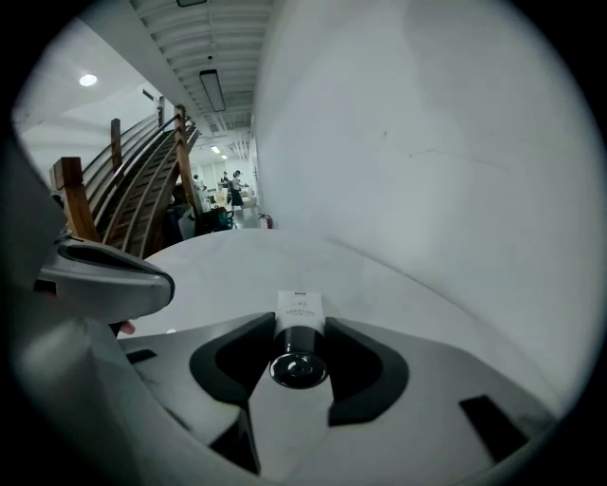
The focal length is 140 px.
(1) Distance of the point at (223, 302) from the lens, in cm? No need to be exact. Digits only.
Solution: 17
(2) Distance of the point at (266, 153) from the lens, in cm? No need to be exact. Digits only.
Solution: 109
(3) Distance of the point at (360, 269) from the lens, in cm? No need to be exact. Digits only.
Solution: 22
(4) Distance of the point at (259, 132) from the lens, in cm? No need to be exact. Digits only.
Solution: 125
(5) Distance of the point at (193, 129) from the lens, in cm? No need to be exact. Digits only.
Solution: 177
